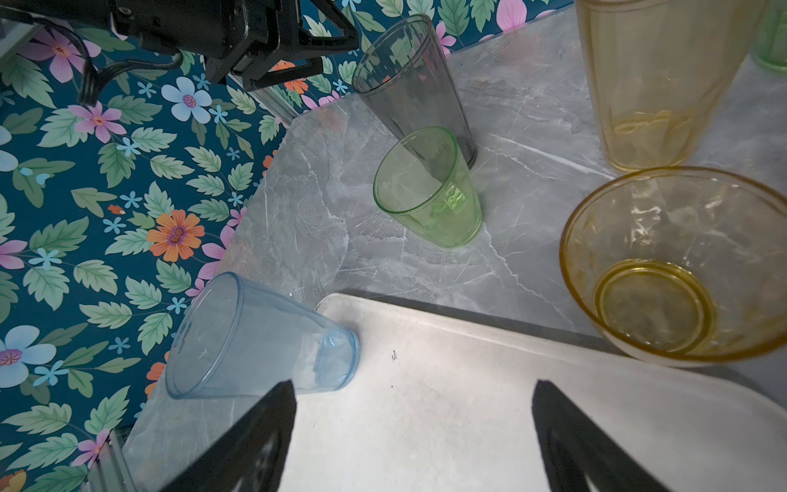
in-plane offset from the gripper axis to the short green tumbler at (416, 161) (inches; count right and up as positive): [0.3, 1.1]
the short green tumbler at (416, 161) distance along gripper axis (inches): 8.1
